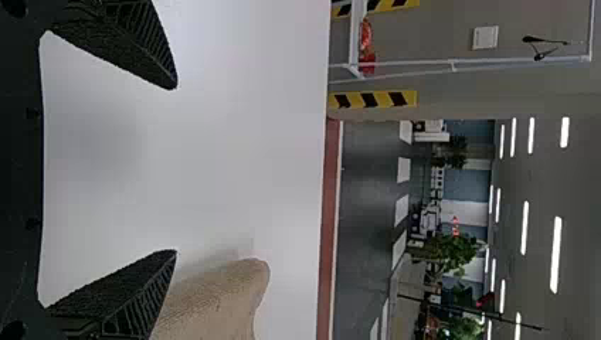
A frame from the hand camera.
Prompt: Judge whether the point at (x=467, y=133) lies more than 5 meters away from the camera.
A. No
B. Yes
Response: B

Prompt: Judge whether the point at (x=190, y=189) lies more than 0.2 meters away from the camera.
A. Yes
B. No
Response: A

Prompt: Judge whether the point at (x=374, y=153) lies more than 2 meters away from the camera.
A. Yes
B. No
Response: A

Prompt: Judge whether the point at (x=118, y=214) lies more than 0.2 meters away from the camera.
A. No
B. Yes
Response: B

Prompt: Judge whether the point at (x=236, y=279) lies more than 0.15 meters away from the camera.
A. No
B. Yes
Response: B

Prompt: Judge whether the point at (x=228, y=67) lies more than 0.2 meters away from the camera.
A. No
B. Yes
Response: B

